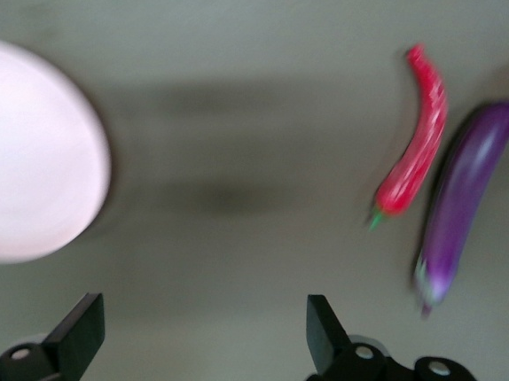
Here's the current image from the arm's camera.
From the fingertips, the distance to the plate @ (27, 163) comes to twenty-four centimetres.
